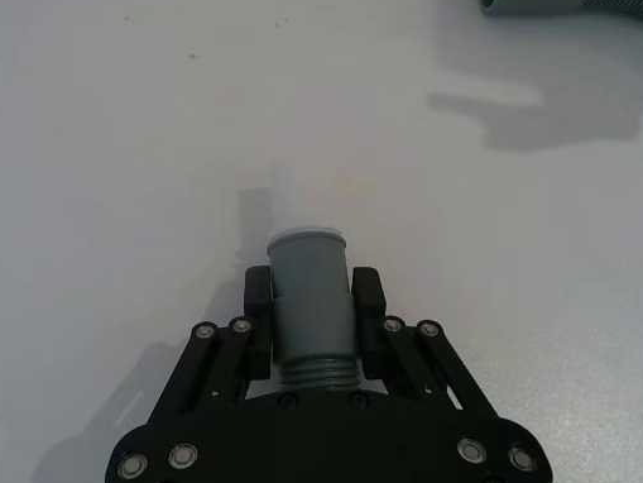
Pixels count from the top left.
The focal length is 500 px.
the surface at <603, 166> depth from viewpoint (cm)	24
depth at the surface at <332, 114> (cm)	23
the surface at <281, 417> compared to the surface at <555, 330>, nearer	surface at <281, 417>
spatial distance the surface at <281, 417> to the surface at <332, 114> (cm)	15
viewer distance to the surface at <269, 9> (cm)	25
